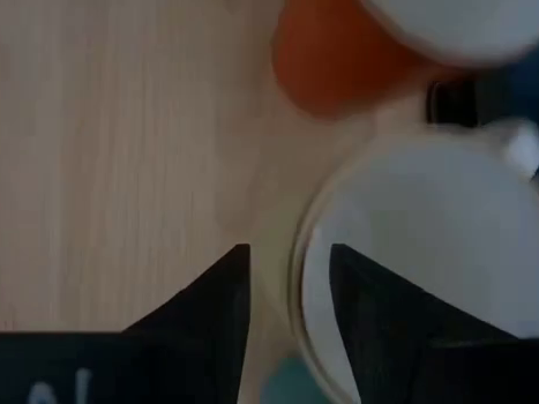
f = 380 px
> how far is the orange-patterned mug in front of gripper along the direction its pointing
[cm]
4.8 cm
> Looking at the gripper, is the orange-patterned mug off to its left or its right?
right
